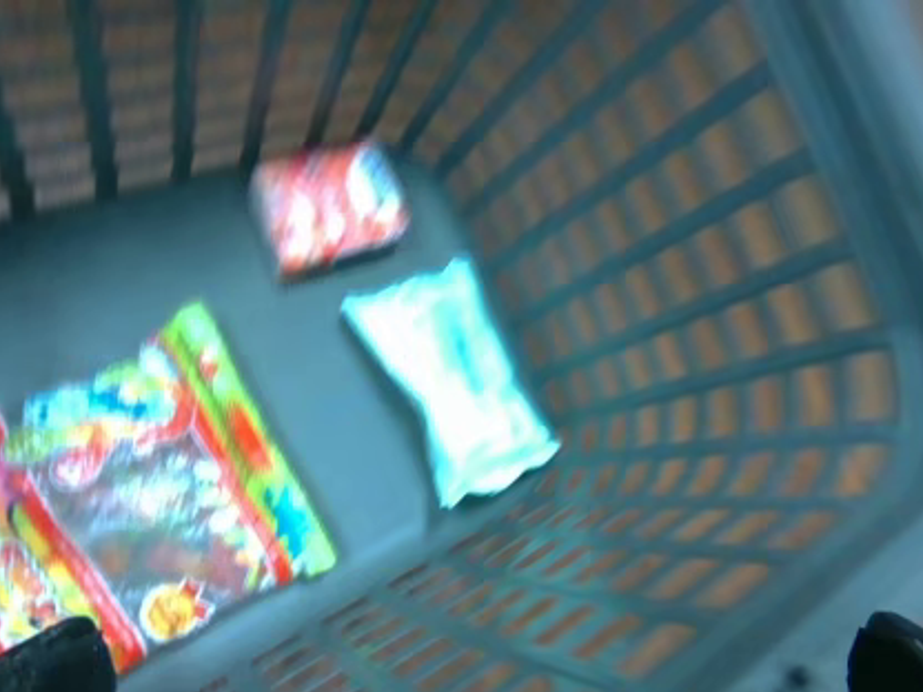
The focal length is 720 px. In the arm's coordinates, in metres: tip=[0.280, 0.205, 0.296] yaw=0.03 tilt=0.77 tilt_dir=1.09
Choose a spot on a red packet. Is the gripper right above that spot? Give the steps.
Red packet: pixel (329, 189)
Going straight down, the gripper lands at: (234, 575)
Gap right in the picture ≈ 0.034 m
Gap up in the picture ≈ 0.200 m
Picture right, in the arm's axes = (cos(yaw), sin(yaw)) = (cos(0.03), sin(0.03)) = (1.000, 0.030)
Picture up, in the arm's axes = (-sin(yaw), cos(yaw)) = (-0.030, 1.000)
Move = gap right · picture right + gap up · picture up = 0.034 · (1.000, 0.030) + 0.200 · (-0.030, 1.000) = (0.028, 0.201) m
New position = tip + move = (0.280, 0.205) + (0.028, 0.201) = (0.308, 0.406) m
Length of the move = √(0.028² + 0.201²) = 0.203 m
Lined up (within 0.02 m)? 0.203 ≥ 0.02, so no
